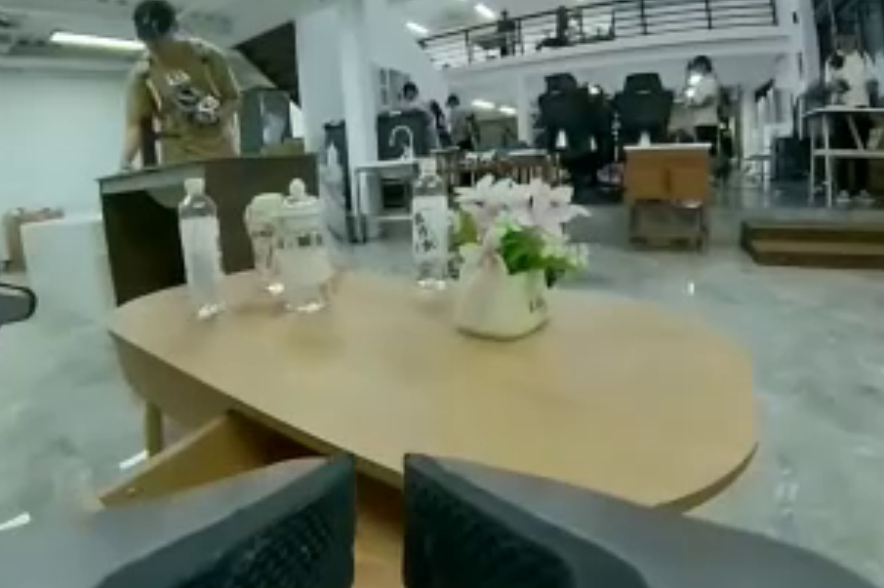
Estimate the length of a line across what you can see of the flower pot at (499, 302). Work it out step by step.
Physical size ≈ 11.3 cm
Opposite edges: (455, 302), (545, 302)
Apparent size = 545 − 455 = 90 px
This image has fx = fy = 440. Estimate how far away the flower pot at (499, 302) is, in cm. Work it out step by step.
Depth = focal length × physical size ÷ apparent size = 440 × 11.3 ÷ 90 = 55.2 cm
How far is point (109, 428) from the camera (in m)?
1.162
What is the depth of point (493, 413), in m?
0.355
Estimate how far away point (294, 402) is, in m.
0.402
